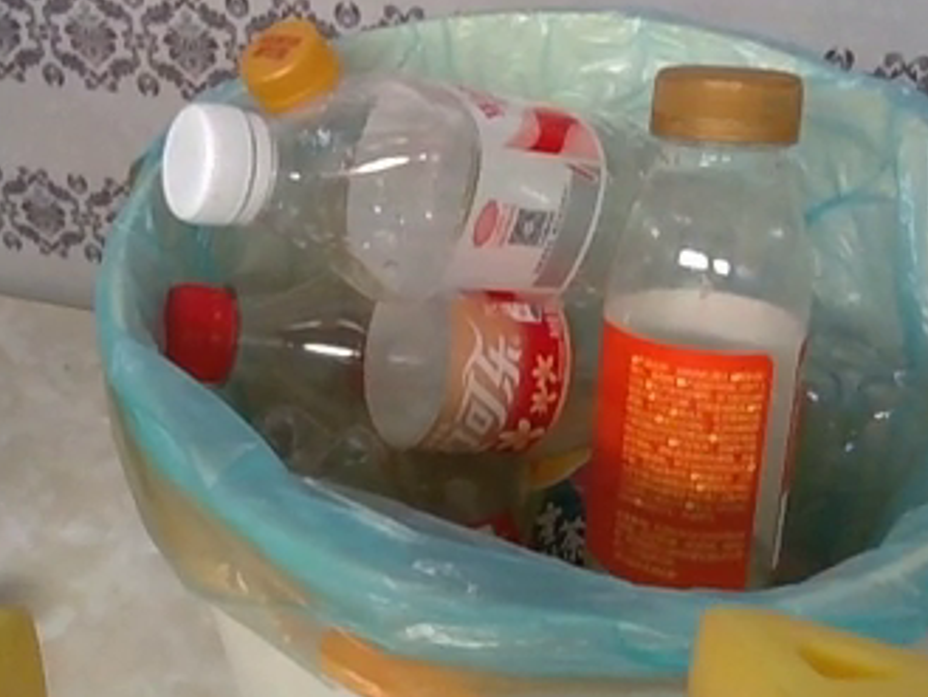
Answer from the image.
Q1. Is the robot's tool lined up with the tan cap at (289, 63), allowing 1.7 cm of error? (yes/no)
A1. no

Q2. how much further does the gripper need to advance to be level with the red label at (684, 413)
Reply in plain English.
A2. Looks like 18.7 cm.

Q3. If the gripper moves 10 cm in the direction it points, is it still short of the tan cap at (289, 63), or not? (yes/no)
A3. yes

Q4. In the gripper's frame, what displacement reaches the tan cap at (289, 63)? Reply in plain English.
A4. The fingertips will meet the tan cap at (289, 63) after a gripper-frame move of 2.2 cm to the left, 3.0 cm down and 27.4 cm forward.

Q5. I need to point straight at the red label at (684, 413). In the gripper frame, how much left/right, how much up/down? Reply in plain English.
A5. It's 8.9 cm to the right and 10.4 cm down.

